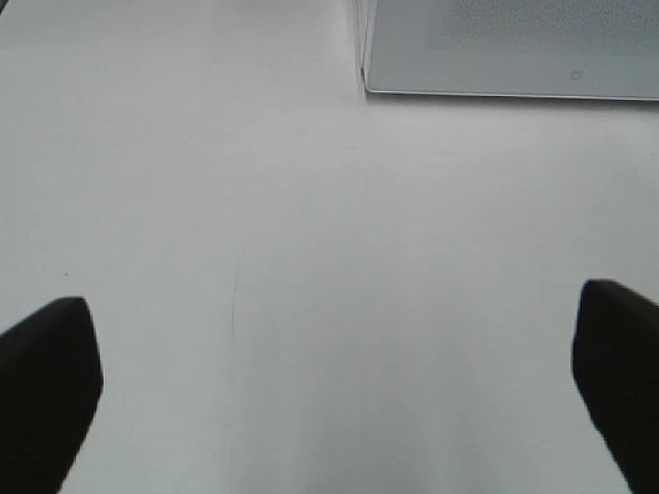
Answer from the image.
**Work out which of the spot at pixel x=51, y=381 and the spot at pixel x=418, y=43 is closer to the camera.
1. the spot at pixel x=418, y=43
2. the spot at pixel x=51, y=381**
2

**Guess how far the spot at pixel x=603, y=84 is from the lens.
1. 19.9 inches
2. 38.5 inches**
1

**The spot at pixel x=151, y=382 is how far from the camera?
1. 59.8 inches
2. 37.5 inches
3. 23.5 inches
4. 14.7 inches**
4

**Along the viewing direction, how far away is the spot at pixel x=363, y=463?
1. 25.4 inches
2. 13.9 inches**
2

**What's the camera's distance to the spot at pixel x=80, y=290?
1. 16.1 inches
2. 11.1 inches**
1

**distance camera the spot at pixel x=385, y=166
1. 9.9 inches
2. 5.2 inches
3. 19.1 inches
4. 2.7 inches**
3

**how far away is the spot at pixel x=363, y=463 from the spot at pixel x=51, y=381
1. 5.4 inches
2. 10.8 inches**
2

**What's the spatial distance between the spot at pixel x=80, y=290 and the spot at pixel x=151, y=382?
1. 3.3 inches
2. 1.6 inches
3. 0.8 inches
4. 6.8 inches**
1

